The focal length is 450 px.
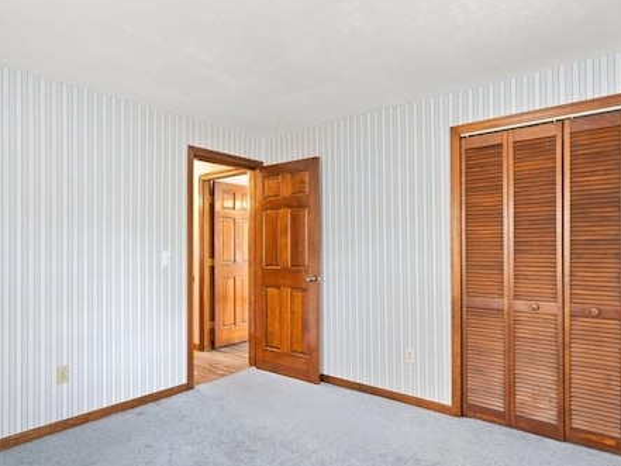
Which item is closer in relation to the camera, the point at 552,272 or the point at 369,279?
the point at 552,272

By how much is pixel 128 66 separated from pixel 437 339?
2789mm

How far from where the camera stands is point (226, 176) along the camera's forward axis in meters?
4.92

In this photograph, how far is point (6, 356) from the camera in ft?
8.68

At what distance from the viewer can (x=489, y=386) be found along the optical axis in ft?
10.3

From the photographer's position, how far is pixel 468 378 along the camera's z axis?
3227mm

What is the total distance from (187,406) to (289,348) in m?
1.13

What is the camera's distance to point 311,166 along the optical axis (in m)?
4.08

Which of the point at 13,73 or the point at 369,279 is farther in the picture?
the point at 369,279

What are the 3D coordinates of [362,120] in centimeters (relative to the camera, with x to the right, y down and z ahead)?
(43, -94, 384)

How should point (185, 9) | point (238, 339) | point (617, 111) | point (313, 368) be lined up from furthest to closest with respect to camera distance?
point (238, 339)
point (313, 368)
point (617, 111)
point (185, 9)

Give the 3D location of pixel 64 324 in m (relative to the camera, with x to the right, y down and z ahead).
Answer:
(-1.66, 0.62, 2.95)

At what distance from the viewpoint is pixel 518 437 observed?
2.88 metres

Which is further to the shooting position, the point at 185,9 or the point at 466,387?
the point at 466,387

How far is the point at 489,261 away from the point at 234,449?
2074 millimetres

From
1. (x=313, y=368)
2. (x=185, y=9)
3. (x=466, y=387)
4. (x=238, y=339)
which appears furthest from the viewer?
(x=238, y=339)

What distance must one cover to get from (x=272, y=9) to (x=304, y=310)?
8.60 ft

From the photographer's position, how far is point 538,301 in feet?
9.70

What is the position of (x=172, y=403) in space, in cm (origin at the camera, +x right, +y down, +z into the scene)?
(-107, 132, 342)

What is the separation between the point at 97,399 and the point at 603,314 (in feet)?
10.9

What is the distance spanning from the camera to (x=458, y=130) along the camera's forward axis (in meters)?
3.31

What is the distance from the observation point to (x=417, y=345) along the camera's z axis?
11.4ft

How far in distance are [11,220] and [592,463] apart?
366 cm
